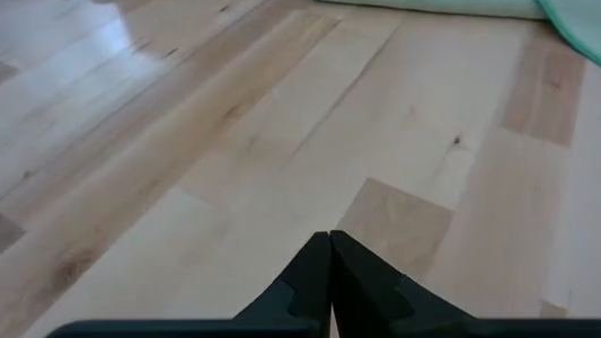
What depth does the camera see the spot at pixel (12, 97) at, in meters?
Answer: 0.247 m
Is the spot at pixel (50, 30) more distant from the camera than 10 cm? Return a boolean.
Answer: true
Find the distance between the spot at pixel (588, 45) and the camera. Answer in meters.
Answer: 0.265 m
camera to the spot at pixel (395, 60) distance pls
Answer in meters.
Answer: 0.267 m
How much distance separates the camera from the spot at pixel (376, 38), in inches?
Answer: 11.3 in
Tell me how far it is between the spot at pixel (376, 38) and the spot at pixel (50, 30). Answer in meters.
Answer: 0.273 m
